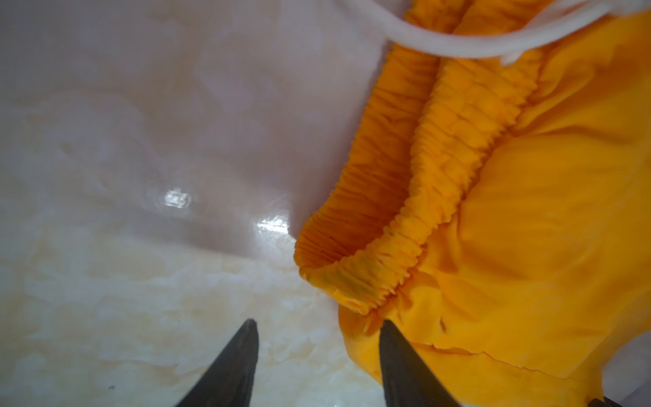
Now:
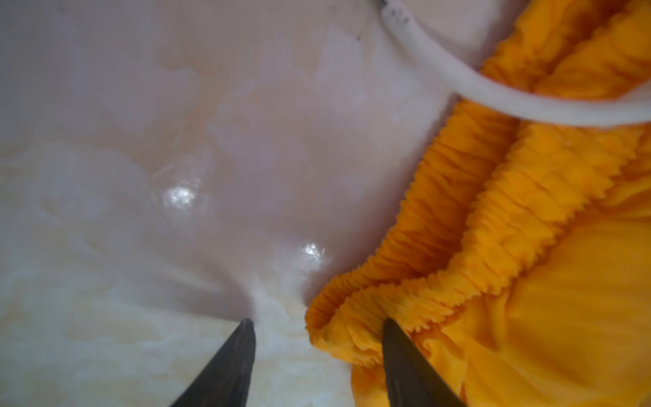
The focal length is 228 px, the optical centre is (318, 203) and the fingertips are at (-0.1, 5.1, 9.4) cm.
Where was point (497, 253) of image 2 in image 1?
[440, 176]
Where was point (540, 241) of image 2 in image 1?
[470, 165]
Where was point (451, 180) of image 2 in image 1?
[391, 119]
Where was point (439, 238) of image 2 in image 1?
[389, 171]
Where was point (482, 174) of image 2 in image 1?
[415, 111]
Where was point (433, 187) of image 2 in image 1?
[377, 126]
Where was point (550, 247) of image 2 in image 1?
[479, 169]
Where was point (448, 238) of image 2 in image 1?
[397, 171]
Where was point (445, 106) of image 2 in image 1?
[380, 57]
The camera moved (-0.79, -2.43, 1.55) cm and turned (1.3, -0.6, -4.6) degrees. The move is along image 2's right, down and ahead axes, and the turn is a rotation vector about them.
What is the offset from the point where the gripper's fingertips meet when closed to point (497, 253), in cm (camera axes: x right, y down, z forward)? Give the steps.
Same point in image 1: (440, 176)
Lens distortion: small, but non-square pixels can throw off triangulation
Depth by eye ~ 7.5 cm
Right of the camera ~ 5.9 cm
Down from the camera ~ 1.5 cm
From the fingertips = (right, down, depth) - fingertips = (5.9, 1.5, 7.5) - (-0.1, 5.1, 9.4) = (6.0, -3.6, -1.9) cm
Between the fingers? no
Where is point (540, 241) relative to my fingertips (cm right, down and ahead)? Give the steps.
Same point in image 1: (470, 165)
Lens distortion: small, but non-square pixels can throw off triangulation
Depth by eye ~ 7.5 cm
Right of the camera = (x - centre x) * depth / focal length = (540 - 318) * 7.5 / 228 = 7.3 cm
Down from the camera = (y - centre y) * depth / focal length = (241 - 203) * 7.5 / 228 = 1.2 cm
From the fingertips = (right, down, depth) - fingertips = (7.3, 1.2, 7.5) - (-0.1, 5.1, 9.4) = (7.4, -3.9, -1.9) cm
Between the fingers? no
